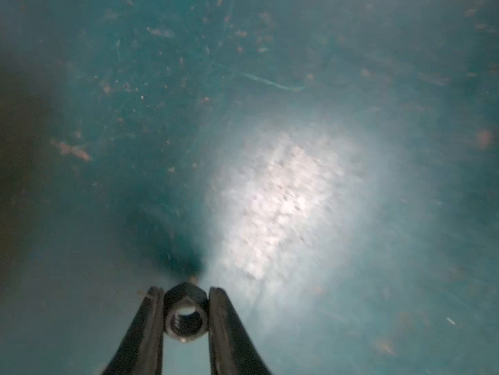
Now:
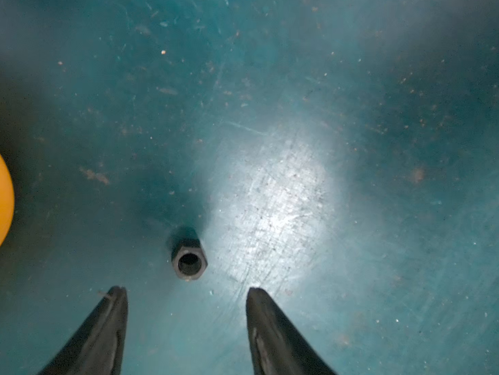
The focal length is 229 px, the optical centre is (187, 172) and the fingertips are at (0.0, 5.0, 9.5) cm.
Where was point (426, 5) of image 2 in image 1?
out of view
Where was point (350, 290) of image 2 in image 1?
[395, 286]
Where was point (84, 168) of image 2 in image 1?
[56, 140]
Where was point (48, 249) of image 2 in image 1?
[16, 246]
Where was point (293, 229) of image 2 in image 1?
[325, 212]
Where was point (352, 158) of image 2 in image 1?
[401, 118]
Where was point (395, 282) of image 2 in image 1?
[450, 275]
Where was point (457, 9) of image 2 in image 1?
out of view
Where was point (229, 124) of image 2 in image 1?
[243, 77]
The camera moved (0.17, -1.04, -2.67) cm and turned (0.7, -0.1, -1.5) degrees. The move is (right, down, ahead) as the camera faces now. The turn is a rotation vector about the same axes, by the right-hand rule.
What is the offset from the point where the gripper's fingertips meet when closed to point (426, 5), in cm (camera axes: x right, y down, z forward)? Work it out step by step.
Match in image 1: out of view, so can't triangulate
Depth ≈ 10.8 cm
Right of the camera ≈ 11.3 cm
Down from the camera ≈ -7.4 cm
From the fingertips = (right, down, depth) - fingertips = (11.3, -7.4, 10.8) - (0.0, 5.0, 9.5) = (11.3, -12.4, 1.3) cm
Would closing now pinch that exact spot? no
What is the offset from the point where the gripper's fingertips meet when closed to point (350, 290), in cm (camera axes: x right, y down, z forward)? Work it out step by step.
Match in image 1: (395, 286)
Lens distortion: small
Without the rotation = (395, 286) rotated by (-0.7, 0.1, 1.5) degrees = (394, 295)
Shift in x = 394 - 350 = 44 px
Pixels from centre = 394 - 187 = 207 px
Depth = (focal length · move right - pixels from centre · move ahead) / shift = (229 · 0.17 - 207 · (-2.67)) / 44 = (38.93 - (-552.69)) / 44 = 591.62 / 44 = 13.4 cm
Right of the camera ≈ 9.6 cm
Down from the camera ≈ 6.5 cm
From the fingertips = (right, down, depth) - fingertips = (9.6, 6.5, 13.4) - (0.0, 5.0, 9.5) = (9.6, 1.5, 3.9) cm
Would closing now pinch that exact spot? no
